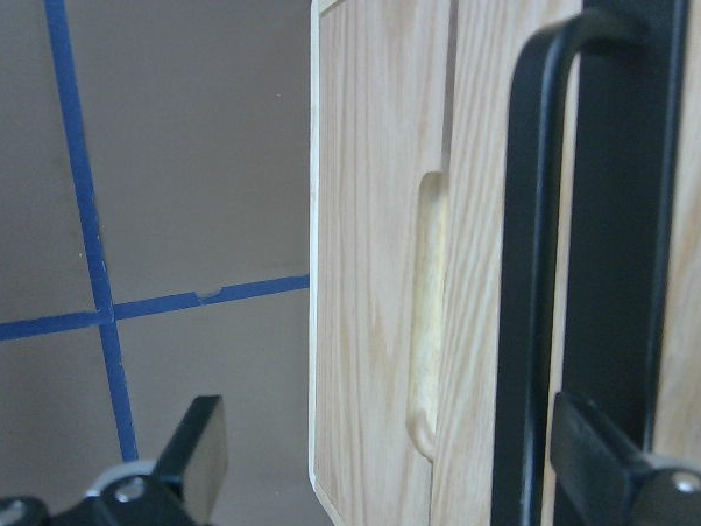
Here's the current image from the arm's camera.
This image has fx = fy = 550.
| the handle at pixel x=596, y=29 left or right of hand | Right |
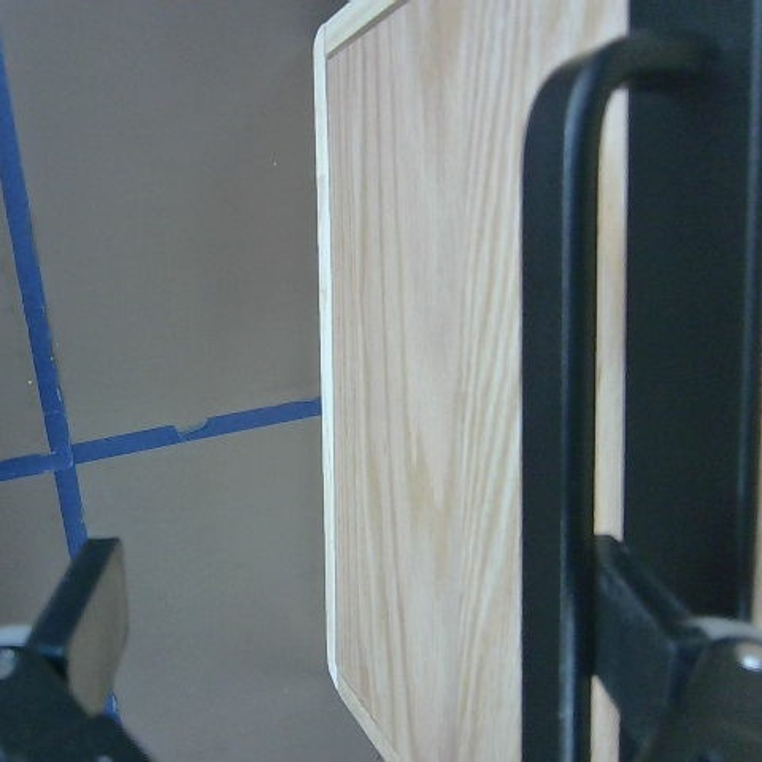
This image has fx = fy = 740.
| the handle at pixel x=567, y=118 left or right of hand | Right |
